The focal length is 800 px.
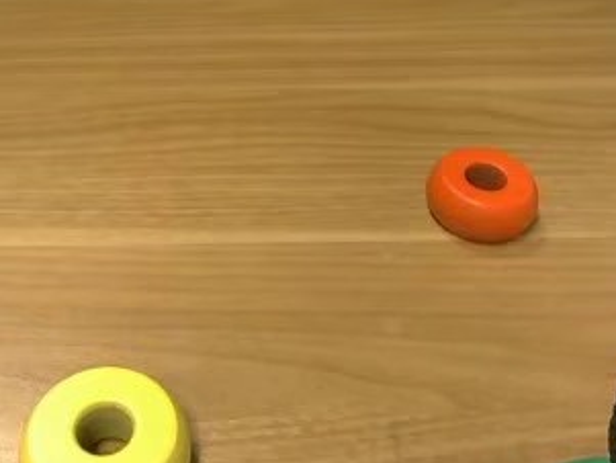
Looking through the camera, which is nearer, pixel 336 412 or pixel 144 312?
pixel 336 412

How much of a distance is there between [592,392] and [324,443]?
0.306ft

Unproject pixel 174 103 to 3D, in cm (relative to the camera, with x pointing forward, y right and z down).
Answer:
(37.9, -6.4, -6.2)

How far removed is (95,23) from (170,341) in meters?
0.225

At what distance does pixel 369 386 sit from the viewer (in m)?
0.275

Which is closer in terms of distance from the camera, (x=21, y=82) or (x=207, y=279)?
(x=207, y=279)

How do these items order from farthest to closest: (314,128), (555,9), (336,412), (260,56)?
(555,9) > (260,56) > (314,128) > (336,412)

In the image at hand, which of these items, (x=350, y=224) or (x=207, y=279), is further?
(x=350, y=224)

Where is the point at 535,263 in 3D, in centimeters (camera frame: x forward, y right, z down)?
(32.4, 8.7, 1.1)

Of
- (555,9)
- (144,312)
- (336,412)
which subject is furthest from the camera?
(555,9)

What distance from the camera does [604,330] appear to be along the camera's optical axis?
30.4cm

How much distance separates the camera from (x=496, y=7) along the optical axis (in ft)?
1.570

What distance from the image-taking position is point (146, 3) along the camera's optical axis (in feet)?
1.472

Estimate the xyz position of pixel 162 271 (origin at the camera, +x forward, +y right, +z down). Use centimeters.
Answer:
(30.2, -5.5, 1.5)

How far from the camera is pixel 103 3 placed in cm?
44.5

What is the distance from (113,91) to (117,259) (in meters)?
0.115

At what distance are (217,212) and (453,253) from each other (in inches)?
3.72

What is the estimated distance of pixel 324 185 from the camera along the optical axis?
1.136 ft

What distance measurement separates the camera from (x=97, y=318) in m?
0.283

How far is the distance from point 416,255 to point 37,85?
202mm

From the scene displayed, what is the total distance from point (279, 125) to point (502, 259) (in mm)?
118

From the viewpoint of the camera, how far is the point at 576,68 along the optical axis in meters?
0.434

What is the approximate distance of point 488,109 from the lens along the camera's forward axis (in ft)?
1.310
